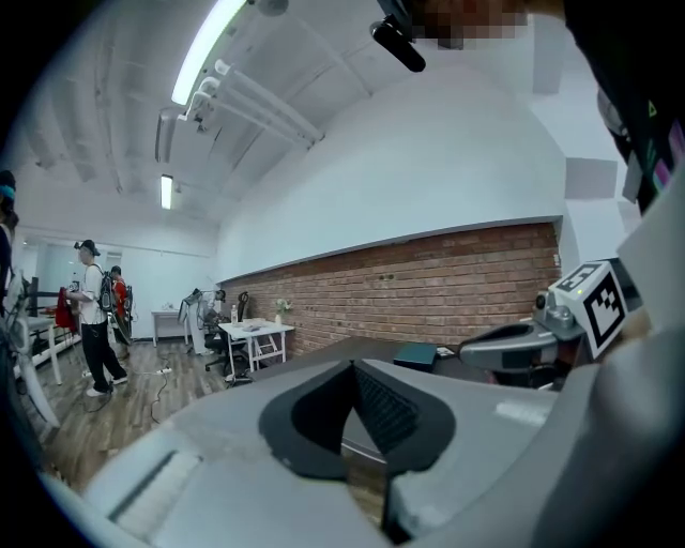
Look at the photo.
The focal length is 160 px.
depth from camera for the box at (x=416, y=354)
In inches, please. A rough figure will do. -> The box at (x=416, y=354) sits about 24 in away.
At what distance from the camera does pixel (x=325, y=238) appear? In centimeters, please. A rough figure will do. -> 125 cm or so.
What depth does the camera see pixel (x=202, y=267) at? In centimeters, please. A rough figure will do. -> It's about 309 cm away.
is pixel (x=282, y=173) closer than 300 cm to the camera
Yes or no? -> yes
